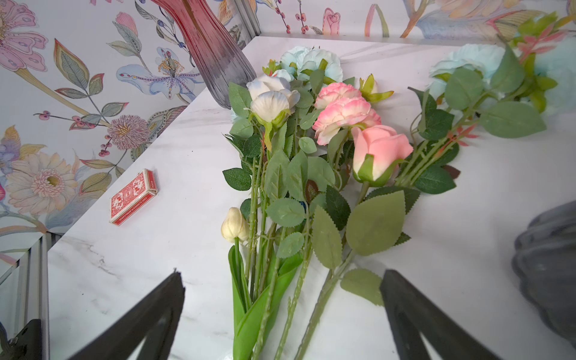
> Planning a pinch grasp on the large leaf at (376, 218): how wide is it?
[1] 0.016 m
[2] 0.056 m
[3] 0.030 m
2
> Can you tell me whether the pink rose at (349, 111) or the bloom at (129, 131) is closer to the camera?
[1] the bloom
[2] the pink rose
2
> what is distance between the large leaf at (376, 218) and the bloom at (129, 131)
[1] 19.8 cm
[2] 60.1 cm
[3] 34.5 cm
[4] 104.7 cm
2
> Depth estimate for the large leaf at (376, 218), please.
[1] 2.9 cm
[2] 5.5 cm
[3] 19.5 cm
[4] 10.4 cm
3
